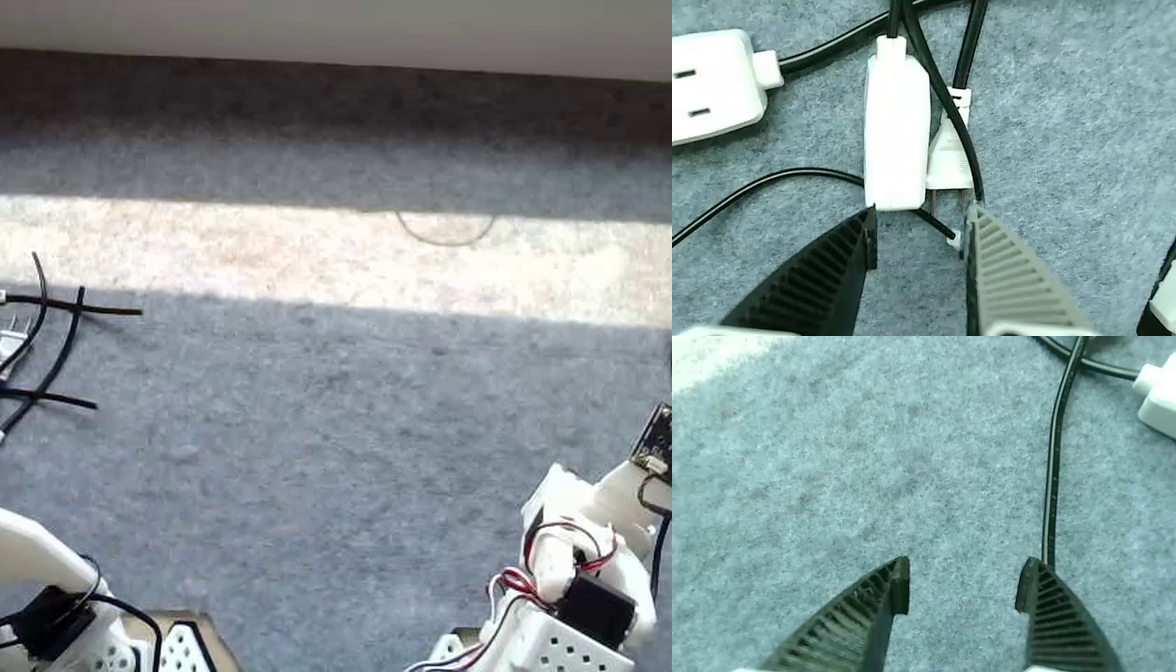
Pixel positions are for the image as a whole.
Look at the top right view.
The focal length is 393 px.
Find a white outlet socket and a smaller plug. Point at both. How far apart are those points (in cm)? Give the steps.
White outlet socket: pixel (683, 88), depth ≈ 11.6 cm
Smaller plug: pixel (952, 149), depth ≈ 15.1 cm
Offset in the image plane ≈ 8.6 cm
Depth offset = 15.1 - 11.6 = 3.5 cm
Distance = √(offset in the image plane² + depth offset²) = √(8.6² + 3.5²) = 9.3 cm
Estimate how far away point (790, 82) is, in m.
0.140
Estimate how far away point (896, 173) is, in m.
0.138
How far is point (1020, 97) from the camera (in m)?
0.155
